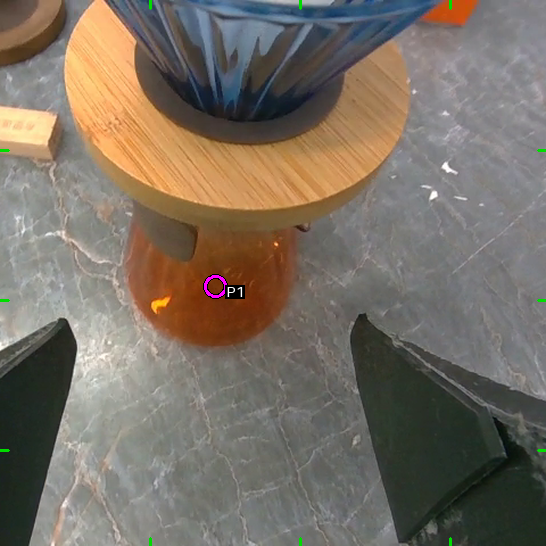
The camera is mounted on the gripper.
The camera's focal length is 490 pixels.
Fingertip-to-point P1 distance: seven centimetres.
